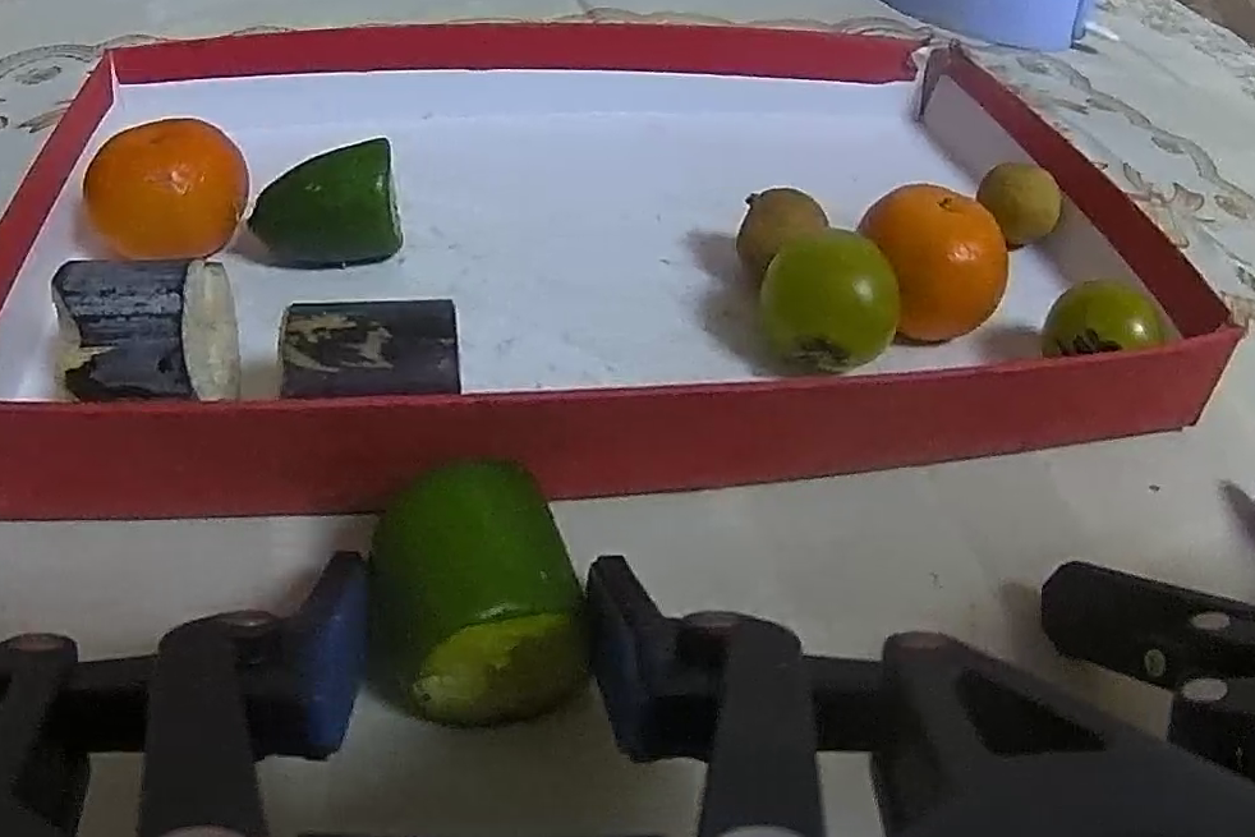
If someone pokes the right side of the tangerine at x=946, y=249 from the camera's perspective, does it slide closer or farther with respect to the cut green fruit at x=329, y=208? -> closer
Starting your eye at the tangerine at x=946, y=249 in the image and moving it to the cut green fruit at x=329, y=208, does your gaze move right or left? -> left
